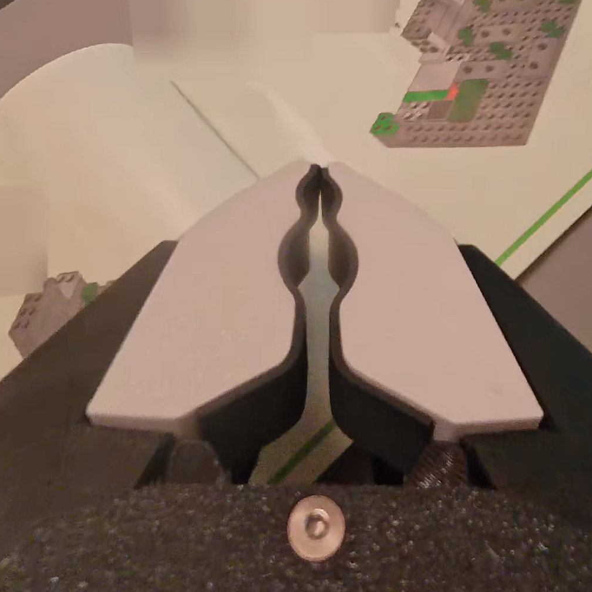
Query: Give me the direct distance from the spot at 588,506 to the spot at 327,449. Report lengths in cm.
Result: 10.8 cm
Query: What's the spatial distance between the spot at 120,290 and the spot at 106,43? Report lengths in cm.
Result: 15.2 cm
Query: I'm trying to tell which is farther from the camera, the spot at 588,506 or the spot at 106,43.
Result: the spot at 106,43
